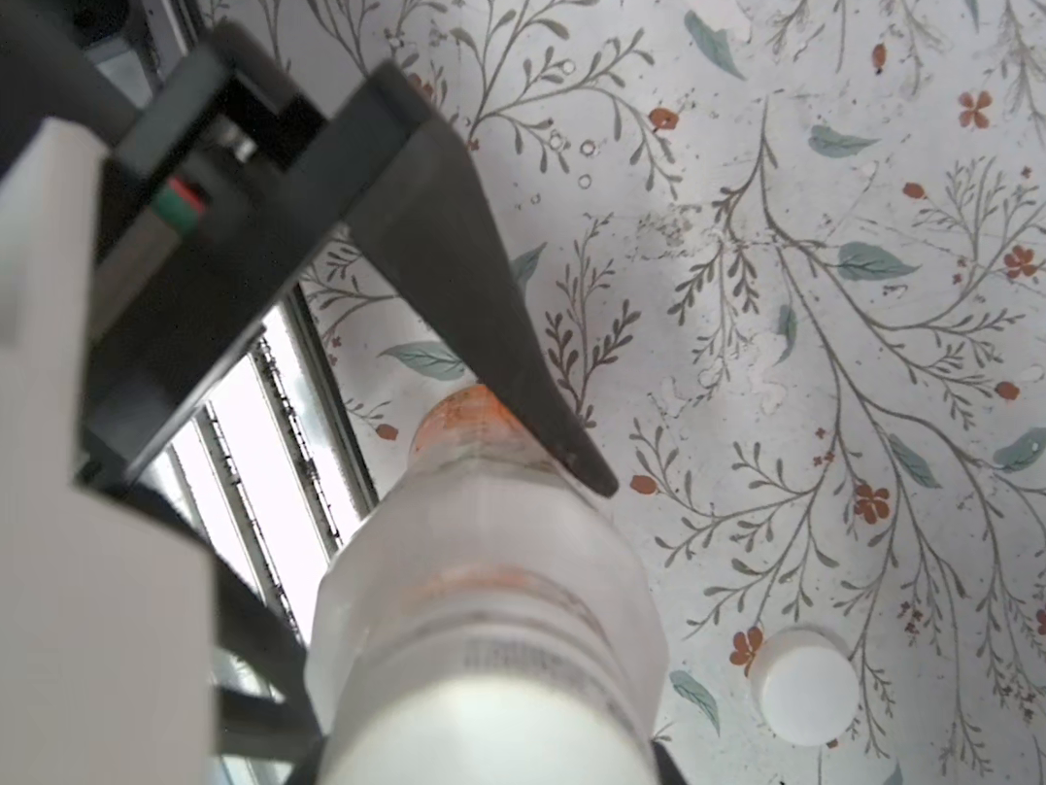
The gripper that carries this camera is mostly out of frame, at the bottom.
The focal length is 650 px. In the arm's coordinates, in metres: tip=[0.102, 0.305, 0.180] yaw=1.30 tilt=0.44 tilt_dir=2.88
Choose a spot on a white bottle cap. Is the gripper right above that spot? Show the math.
White bottle cap: pixel (800, 667)
Spot straight below the gripper: (491, 535)
Gap right in the image ≈ 0.125 m
Gap up in the image ≈ -0.048 m
Image right, in the arm's axes = (cos(yaw), sin(yaw)) = (cos(1.30), sin(1.30)) = (0.267, 0.964)
Image up, in the arm's axes = (-sin(yaw), cos(yaw)) = (-0.964, 0.267)
Move = gap right × image right + gap up × image up = 0.125 × (0.267, 0.964) + (-0.048) × (-0.964, 0.267) = (0.080, 0.108) m
New position = tip + move = (0.102, 0.305) + (0.080, 0.108) = (0.182, 0.413) m
Length of the move = √(0.080² + 0.108²) = 0.134 m
Lined up (within 0.02 m)? 0.134 ≥ 0.02, so no
